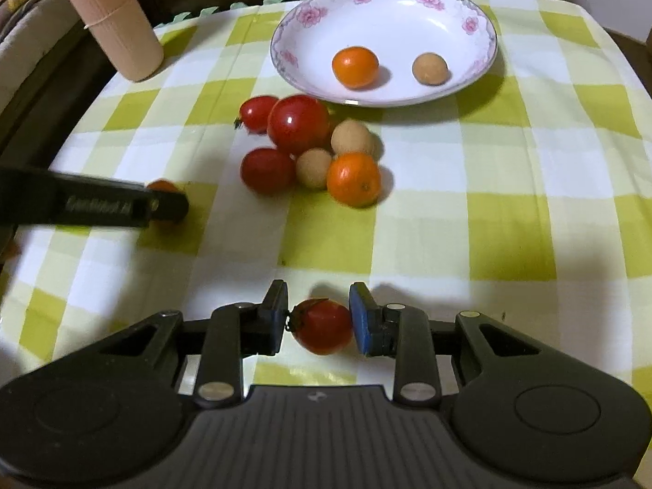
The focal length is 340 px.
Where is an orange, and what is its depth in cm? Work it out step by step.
Pixel: (353, 179)
Edges: (353, 152), (353, 207)
Span in pixels = 207 - 152 = 55 px
Real span ~ 3.1 cm
Distance = focal length * real span / span in pixels = 340 * 3.1 / 55 = 19.2 cm
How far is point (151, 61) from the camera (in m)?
0.31
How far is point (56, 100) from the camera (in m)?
0.30
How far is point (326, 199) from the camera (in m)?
0.21
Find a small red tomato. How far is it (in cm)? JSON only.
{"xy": [319, 323], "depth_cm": 12.6}
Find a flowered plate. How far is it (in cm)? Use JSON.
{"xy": [401, 20], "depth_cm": 27.4}
